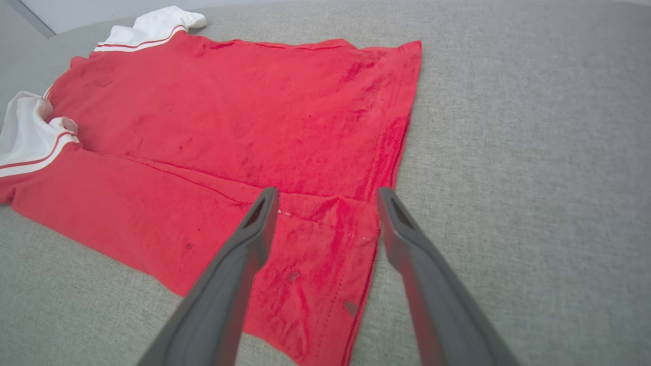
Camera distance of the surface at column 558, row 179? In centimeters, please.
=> The surface at column 558, row 179 is at a depth of 15.3 cm.
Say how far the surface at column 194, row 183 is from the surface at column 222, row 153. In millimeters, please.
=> Straight-line distance, the surface at column 194, row 183 to the surface at column 222, row 153: 32 mm.
